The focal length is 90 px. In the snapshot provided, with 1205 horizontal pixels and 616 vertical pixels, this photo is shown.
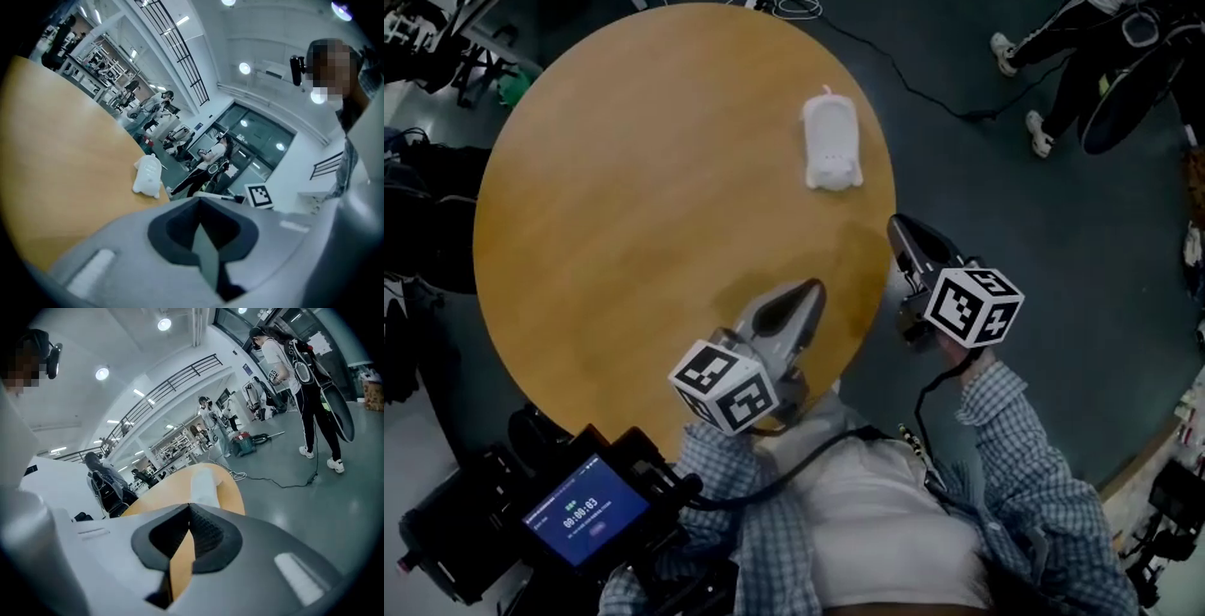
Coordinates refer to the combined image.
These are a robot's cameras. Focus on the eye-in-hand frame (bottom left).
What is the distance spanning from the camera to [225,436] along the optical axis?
187.9 centimetres
